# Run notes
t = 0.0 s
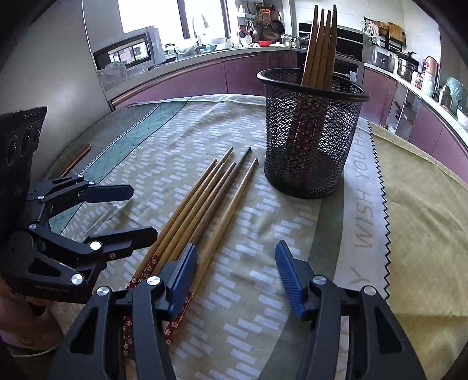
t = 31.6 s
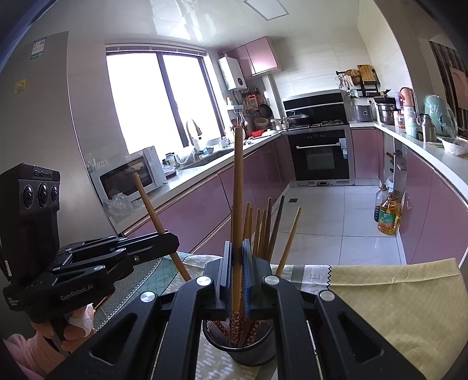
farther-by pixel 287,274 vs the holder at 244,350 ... 17.2 cm
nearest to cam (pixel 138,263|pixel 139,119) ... Pixel 138,263
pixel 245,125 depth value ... 231.2 cm
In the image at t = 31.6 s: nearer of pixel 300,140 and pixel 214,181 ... Pixel 214,181
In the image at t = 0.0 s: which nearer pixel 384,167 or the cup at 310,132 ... The cup at 310,132
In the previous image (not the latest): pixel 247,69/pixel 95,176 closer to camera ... Pixel 95,176
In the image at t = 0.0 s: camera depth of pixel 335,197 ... 14.8 cm
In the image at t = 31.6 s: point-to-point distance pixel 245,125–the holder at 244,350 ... 249.2 cm
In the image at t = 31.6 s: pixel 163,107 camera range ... 151.3 cm
